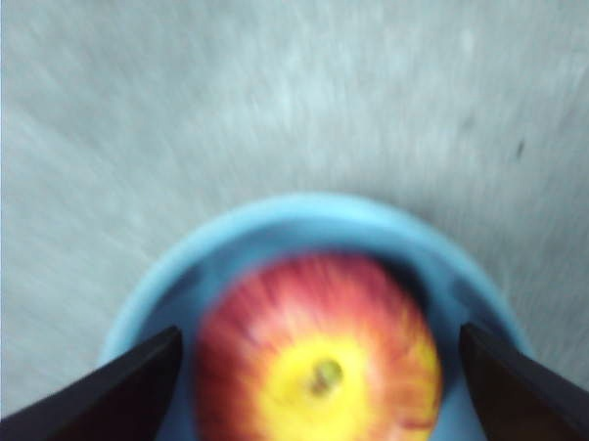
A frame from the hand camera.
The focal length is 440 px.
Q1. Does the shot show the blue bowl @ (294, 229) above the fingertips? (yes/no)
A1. Yes.

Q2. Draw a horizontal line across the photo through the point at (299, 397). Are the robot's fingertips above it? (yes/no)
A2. Yes.

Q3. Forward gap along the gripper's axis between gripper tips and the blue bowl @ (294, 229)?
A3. About 2.4 centimeters.

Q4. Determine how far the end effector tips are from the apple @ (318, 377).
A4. Approximately 1.4 centimeters.

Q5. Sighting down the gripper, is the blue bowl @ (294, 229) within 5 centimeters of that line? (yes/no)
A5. yes

